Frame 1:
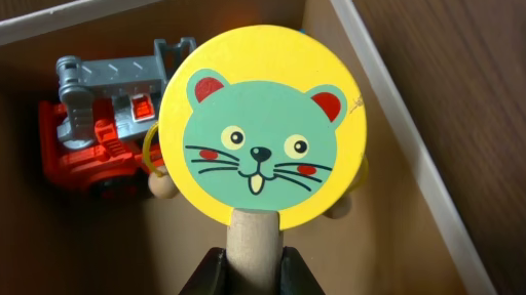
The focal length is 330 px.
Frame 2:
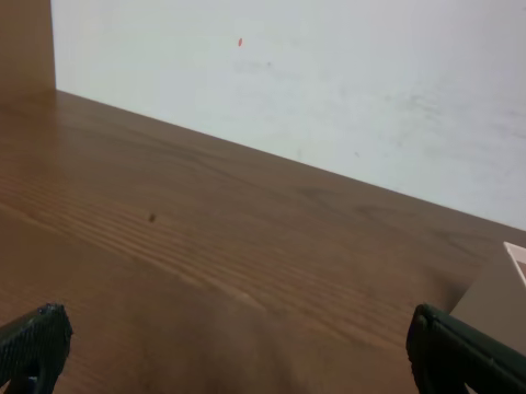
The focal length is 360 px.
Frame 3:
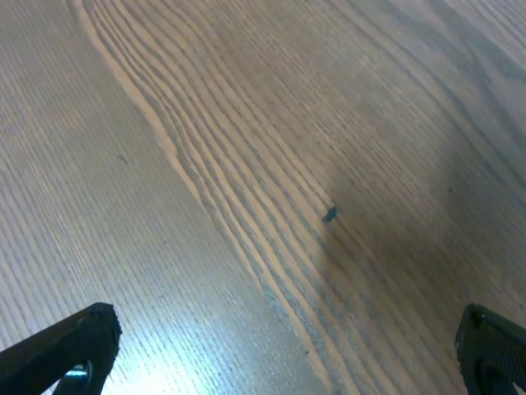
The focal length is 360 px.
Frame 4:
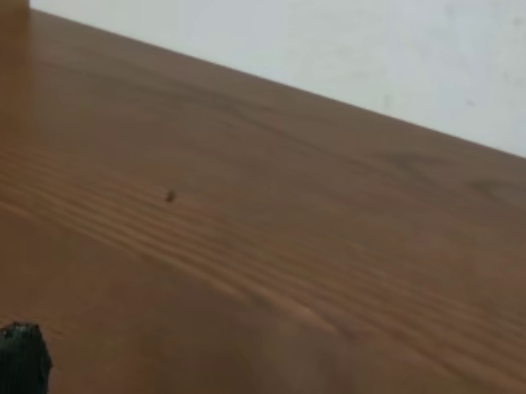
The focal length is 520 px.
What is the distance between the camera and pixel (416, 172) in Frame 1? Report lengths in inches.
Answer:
Approximately 5.1 in.
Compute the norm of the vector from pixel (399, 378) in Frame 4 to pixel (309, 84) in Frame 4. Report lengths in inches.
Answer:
It comes to 15.6 in.
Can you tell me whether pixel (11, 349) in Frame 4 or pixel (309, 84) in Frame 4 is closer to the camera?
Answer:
It looks like pixel (11, 349) in Frame 4 is nearer.
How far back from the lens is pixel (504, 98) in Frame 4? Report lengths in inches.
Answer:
Around 21.8 in.
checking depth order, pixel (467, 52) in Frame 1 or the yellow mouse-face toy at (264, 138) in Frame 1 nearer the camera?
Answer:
That's the yellow mouse-face toy at (264, 138) in Frame 1.
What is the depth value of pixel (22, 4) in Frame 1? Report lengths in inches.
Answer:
The depth is 10.8 in.
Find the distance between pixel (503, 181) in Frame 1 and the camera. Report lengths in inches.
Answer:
8.9 in.
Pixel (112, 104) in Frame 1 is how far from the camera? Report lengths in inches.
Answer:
About 6.4 in from the camera.
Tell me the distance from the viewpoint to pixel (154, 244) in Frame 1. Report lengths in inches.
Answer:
I'd say 8.3 in.
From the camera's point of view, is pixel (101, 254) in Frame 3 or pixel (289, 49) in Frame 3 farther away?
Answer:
The farther one is pixel (289, 49) in Frame 3.
